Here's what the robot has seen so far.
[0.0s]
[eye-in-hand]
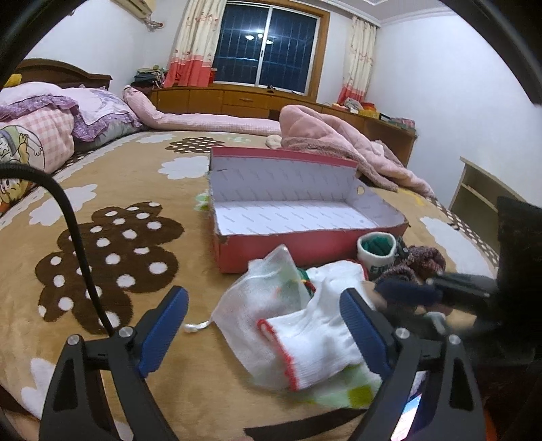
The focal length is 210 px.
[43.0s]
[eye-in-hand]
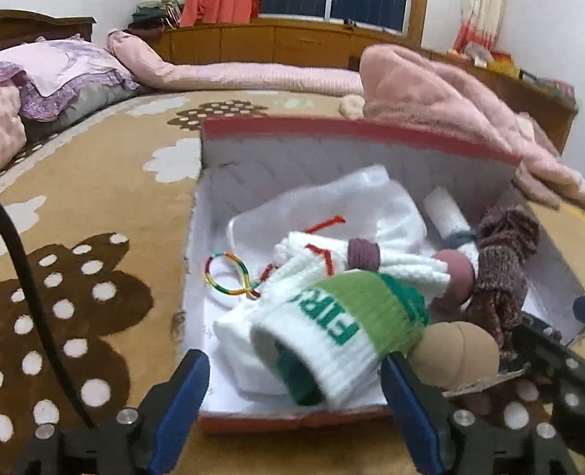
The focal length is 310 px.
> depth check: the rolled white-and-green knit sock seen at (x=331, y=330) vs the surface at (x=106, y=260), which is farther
The surface at (x=106, y=260).
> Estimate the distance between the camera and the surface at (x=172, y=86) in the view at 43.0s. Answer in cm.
Approximately 89.4 cm.
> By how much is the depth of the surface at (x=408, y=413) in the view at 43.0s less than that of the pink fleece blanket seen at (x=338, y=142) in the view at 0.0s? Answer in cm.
42.2 cm.
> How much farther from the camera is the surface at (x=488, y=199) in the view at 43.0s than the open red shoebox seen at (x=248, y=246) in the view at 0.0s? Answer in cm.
7.4 cm.
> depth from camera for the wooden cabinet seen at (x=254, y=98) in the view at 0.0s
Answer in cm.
Approximately 193.1 cm.
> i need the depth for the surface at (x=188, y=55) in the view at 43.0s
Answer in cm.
Approximately 186.4 cm.
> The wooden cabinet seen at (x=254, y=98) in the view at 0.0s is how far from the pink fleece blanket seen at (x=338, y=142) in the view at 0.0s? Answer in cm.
Approximately 190.6 cm.
